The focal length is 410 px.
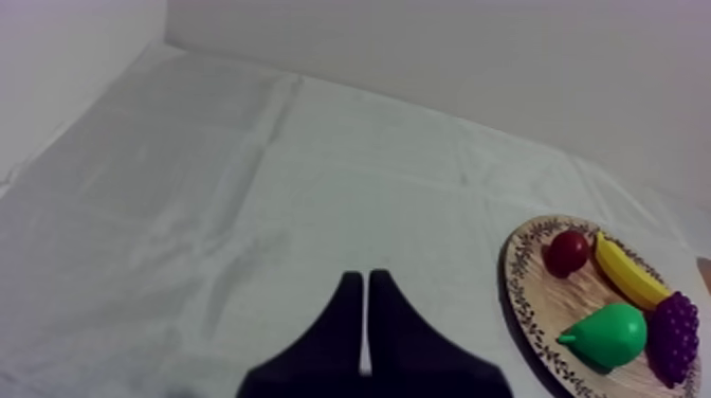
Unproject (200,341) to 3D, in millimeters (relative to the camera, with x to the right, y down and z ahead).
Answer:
(-117, 105, 280)

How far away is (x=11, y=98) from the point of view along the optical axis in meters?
0.300

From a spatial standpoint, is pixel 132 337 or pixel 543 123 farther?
pixel 543 123

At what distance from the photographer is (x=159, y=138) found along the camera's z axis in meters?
0.443

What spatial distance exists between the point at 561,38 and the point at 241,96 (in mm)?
530

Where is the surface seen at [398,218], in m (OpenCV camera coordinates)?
(0.047, 0.018, 0.446)

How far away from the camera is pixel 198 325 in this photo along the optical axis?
0.947 feet

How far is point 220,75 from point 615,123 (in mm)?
724

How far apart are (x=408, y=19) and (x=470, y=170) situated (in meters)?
0.258

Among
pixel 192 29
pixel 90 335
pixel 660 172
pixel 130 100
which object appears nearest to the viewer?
pixel 90 335

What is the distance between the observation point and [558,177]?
2.076ft

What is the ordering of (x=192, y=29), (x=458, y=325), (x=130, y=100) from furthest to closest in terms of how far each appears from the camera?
(x=192, y=29)
(x=130, y=100)
(x=458, y=325)

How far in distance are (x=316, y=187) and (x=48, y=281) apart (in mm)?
294

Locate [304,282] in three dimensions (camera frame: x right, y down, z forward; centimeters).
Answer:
(-4.4, 6.9, 34.9)

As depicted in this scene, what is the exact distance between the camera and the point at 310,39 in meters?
0.623

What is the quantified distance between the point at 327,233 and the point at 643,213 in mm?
639

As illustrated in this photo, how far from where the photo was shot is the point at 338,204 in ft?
1.440

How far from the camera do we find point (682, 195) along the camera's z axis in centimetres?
76.6

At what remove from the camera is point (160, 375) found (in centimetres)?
24.8

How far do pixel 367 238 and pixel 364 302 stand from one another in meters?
0.302

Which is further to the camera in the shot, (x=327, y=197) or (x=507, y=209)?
(x=507, y=209)

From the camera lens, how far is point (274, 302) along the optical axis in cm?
32.4

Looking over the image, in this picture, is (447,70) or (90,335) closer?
(90,335)
